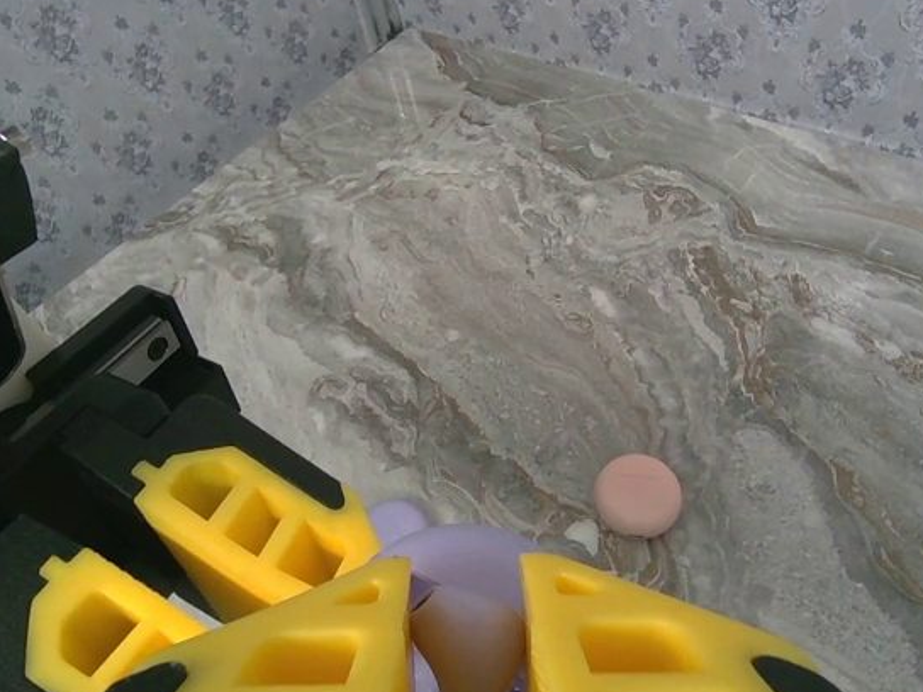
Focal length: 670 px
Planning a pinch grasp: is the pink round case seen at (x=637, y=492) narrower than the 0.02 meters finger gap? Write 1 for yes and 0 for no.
0
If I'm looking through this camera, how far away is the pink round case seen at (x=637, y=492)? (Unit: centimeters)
37.8 centimeters
